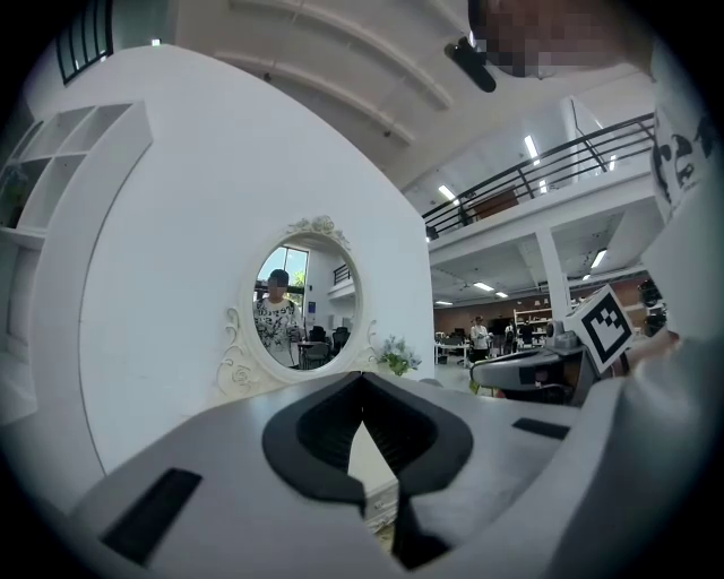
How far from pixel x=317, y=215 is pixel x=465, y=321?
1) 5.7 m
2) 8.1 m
1
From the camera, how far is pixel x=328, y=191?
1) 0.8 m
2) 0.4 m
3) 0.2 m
1
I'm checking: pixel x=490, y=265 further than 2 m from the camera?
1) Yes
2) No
1
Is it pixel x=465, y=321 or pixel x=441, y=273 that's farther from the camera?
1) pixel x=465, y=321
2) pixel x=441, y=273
1
